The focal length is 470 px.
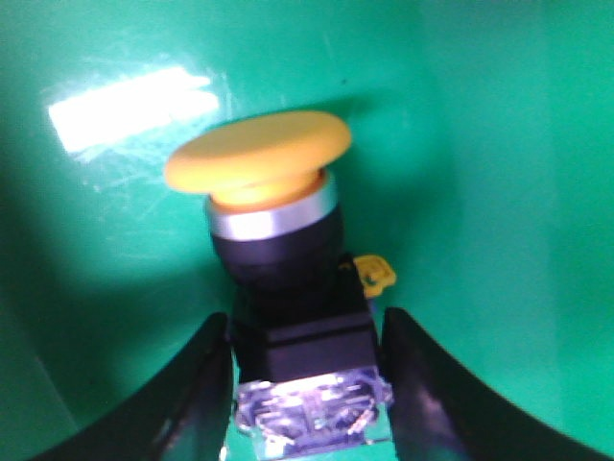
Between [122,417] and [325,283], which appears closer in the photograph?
[122,417]

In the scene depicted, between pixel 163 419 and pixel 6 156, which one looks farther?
pixel 6 156

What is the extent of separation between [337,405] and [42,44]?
9.9 cm

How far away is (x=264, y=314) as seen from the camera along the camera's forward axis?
0.101m

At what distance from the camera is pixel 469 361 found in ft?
0.457

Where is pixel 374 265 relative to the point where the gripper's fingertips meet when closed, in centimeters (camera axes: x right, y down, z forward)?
(1.6, -2.0, 0.3)

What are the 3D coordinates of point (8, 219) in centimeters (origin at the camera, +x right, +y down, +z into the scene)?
(-7.2, 0.0, 11.3)

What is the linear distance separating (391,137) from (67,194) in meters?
0.079

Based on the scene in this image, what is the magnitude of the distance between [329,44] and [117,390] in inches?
4.23

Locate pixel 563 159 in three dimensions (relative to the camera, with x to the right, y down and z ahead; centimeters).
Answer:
(6.3, -1.5, 11.8)

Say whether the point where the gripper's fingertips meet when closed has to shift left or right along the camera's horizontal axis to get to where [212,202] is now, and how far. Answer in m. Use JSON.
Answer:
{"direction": "left", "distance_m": 0.021}

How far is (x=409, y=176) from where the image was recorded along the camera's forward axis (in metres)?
0.117

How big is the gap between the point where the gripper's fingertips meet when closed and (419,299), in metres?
0.034

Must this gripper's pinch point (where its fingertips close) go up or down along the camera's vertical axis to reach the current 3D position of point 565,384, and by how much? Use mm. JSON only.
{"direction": "down", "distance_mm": 19}

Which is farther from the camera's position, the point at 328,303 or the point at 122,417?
the point at 328,303

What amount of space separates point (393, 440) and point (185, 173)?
0.215 feet

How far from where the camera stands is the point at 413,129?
0.372 feet

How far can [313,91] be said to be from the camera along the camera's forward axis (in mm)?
109

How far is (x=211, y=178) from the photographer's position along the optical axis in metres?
0.090

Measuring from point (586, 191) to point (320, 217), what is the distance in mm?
74

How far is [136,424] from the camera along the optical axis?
7.0 centimetres

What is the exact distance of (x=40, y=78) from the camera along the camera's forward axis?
0.103 m

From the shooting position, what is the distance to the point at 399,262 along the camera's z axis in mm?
126

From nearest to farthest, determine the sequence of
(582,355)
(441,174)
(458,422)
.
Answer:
(458,422) → (441,174) → (582,355)

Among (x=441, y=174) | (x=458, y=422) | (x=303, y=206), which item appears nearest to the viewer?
(x=458, y=422)

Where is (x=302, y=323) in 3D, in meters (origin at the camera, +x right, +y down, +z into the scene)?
(-0.002, 0.021, 0.098)

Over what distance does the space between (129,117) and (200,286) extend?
46 millimetres
